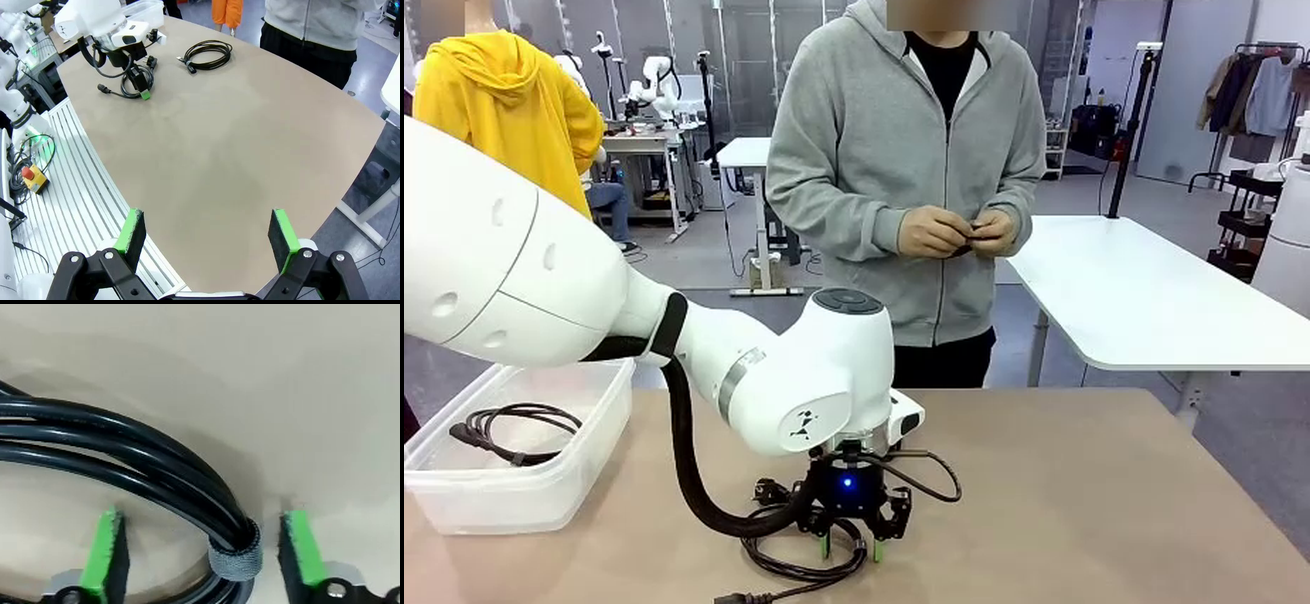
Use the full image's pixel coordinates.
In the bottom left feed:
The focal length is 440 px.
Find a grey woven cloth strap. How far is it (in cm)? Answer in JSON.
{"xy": [235, 560], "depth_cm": 13.5}
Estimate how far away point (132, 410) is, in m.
0.141
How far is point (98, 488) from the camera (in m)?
0.150
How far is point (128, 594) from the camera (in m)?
0.167
